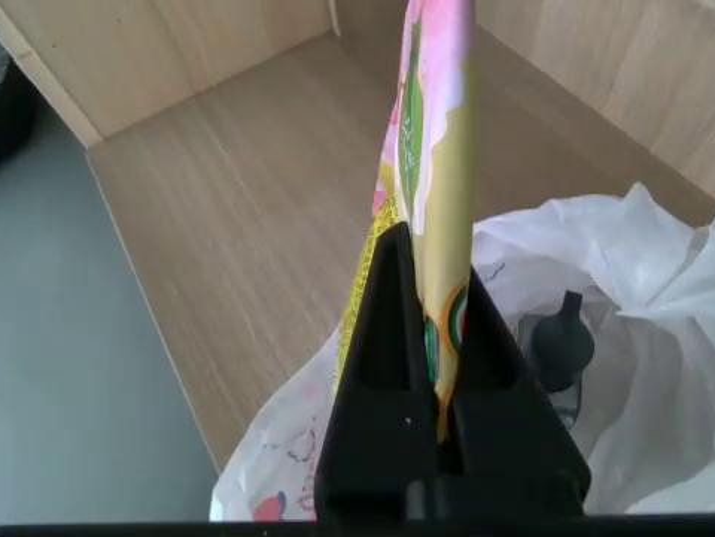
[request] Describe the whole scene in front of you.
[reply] Your black gripper is holding a colourful pink, yellow and green piece of packaging upright. Below it is an open white plastic bag with a dark, rounded object inside, resting on a wood-grain surface with wooden panels behind it. A plain grey-blue area fills the left side of the view.
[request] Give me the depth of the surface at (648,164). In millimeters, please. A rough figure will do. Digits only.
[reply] 427
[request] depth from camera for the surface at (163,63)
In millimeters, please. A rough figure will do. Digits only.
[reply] 536
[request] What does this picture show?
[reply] It shows your black gripper holding a colourful package above an open white plastic bag on a wood-grain surface.
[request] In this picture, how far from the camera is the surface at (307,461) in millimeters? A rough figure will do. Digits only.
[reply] 327
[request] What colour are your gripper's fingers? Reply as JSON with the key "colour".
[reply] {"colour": "black"}
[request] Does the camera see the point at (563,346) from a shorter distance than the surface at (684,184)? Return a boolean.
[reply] True
